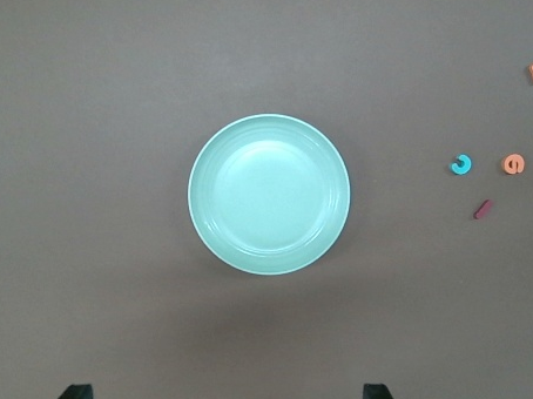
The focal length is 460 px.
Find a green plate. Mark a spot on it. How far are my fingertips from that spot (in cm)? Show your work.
Where the fingertips would meet: pixel (229, 394), depth ~ 16.4 cm
Green plate: pixel (269, 178), depth ~ 57.2 cm
Ahead = object depth - fingertip depth = 57.2 - 16.4 = 40.8 cm
Right of the fingertips ~ 2.4 cm
Down from the fingertips ~ -11.7 cm
Straight-line distance = sqrt(ahead**2 + right**2 + down**2) = sqrt(40.8**2 + 2.4**2 + (-11.7)**2) = 42.5 cm
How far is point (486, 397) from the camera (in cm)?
62.6
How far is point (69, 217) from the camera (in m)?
0.579
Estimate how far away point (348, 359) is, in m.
0.614
